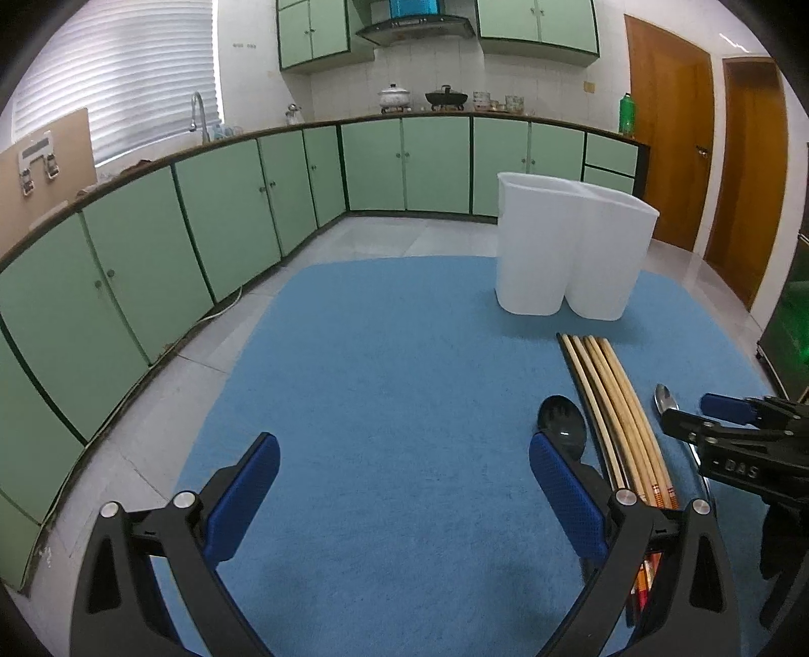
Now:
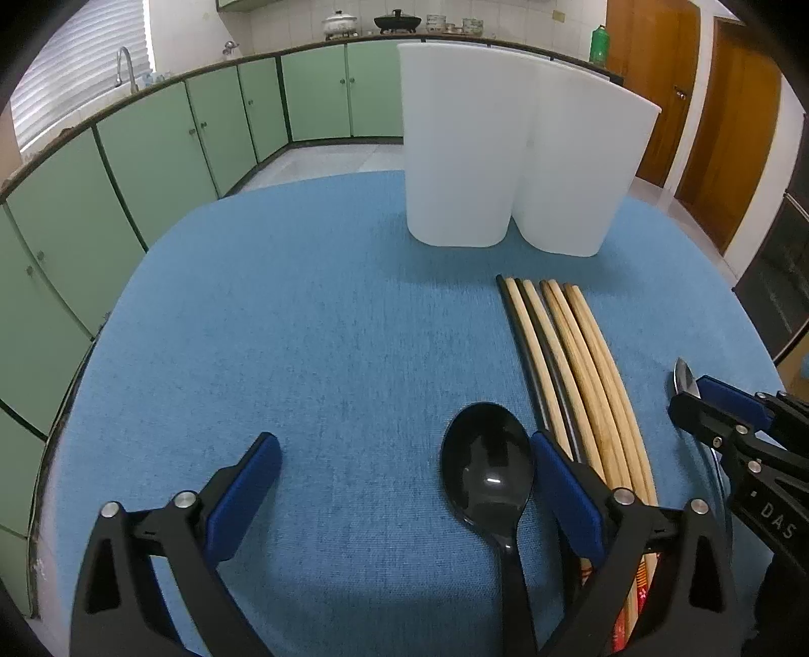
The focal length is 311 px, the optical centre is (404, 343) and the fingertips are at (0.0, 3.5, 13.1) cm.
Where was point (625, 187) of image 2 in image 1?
[635, 270]
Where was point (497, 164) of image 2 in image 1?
[557, 261]
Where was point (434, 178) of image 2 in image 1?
[519, 269]
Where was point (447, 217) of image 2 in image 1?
[526, 294]
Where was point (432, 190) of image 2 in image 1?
[517, 276]
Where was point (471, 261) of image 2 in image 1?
[540, 324]
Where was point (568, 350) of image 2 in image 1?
[601, 378]
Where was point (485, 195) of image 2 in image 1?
[549, 281]
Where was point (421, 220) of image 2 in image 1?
[510, 297]
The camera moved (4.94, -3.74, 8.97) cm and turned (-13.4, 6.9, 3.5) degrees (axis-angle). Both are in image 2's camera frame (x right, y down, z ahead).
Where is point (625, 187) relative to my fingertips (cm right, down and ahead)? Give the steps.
Match in image 1: (635, 270)
Lens distortion: too large to triangulate
Estimated depth ~ 13.9 cm
Right of the camera ~ 13.9 cm
Down from the camera ~ -9.8 cm
Offset = (right, down, depth) - fingertips = (13.9, -9.8, 13.9) - (0.0, 3.5, 13.1) = (13.9, -13.3, 0.8) cm
Between the fingers? no
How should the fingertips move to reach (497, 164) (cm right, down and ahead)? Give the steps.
Match in image 1: (557, 261)
Lens distortion: too large to triangulate
Estimated depth ~ 13.8 cm
Right of the camera ~ 4.9 cm
Down from the camera ~ -9.4 cm
Offset = (right, down, depth) - fingertips = (4.9, -9.4, 13.8) - (0.0, 3.5, 13.1) = (4.9, -12.9, 0.7) cm
Between the fingers? no
